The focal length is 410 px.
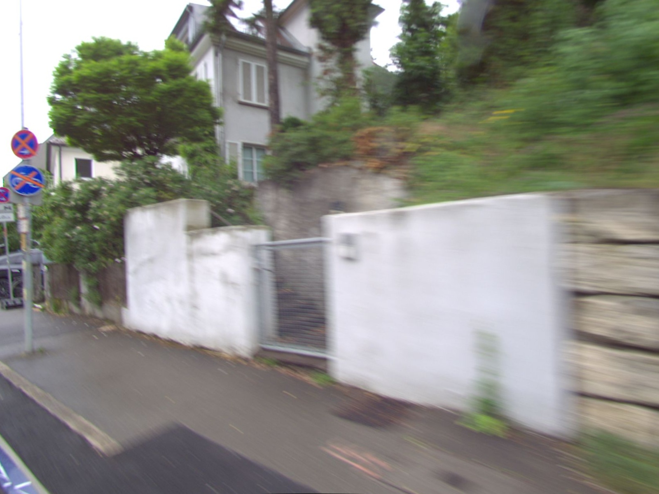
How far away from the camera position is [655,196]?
2.55m

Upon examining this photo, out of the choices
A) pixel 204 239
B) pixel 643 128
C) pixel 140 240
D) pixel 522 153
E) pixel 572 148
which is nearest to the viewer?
pixel 643 128

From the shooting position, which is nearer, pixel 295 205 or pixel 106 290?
pixel 295 205

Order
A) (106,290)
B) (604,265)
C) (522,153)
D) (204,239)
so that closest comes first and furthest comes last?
(604,265), (522,153), (204,239), (106,290)

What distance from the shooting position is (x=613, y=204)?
105 inches

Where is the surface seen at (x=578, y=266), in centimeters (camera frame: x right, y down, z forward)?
(161, 12, 274)

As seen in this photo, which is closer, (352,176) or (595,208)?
(595,208)

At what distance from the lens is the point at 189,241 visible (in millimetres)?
5450

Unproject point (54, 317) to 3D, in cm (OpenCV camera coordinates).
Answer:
(-584, 146, 852)

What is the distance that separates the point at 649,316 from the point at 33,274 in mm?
12419

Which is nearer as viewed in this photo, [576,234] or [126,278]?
[576,234]

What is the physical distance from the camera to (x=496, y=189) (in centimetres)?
364

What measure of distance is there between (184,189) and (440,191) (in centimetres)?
560

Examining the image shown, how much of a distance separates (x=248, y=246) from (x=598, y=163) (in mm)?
3513

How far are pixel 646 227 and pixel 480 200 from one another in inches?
38.4

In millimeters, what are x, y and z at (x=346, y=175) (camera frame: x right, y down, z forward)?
(236, -1013, 6051)

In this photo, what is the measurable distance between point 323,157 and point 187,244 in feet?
8.72

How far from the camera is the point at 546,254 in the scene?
111 inches

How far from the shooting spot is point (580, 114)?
12.9ft

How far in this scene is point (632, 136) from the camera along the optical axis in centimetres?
346

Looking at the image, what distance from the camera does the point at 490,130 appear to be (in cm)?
421

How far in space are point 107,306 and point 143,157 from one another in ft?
9.20

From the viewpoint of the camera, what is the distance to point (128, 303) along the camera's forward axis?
21.8ft
